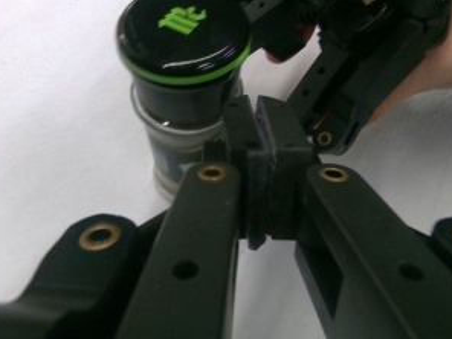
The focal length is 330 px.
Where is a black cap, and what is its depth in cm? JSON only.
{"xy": [184, 25], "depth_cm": 9.8}
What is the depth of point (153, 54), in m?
0.09
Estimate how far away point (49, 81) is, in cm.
21.7
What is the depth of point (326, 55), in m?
0.13
